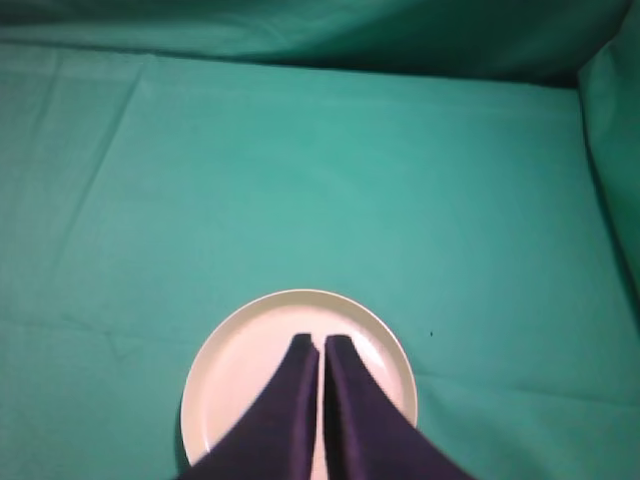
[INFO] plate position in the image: (249, 370)
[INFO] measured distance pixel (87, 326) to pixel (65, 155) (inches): 8.7
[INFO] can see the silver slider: 0
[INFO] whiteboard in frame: 0
